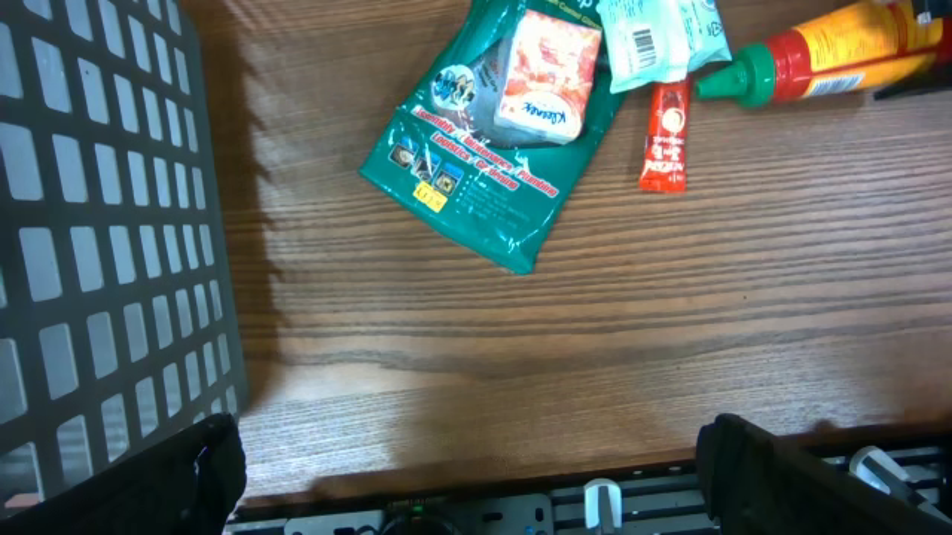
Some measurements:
Should the gripper move right or left so that it ends up farther from the green lid?
Answer:
left
what vertical direction in the picture gets the gripper away from the green lid, down or up?
Answer:
down
Direction check: does moving the green lid to the green package mean going left or right in the image?
Answer:
left
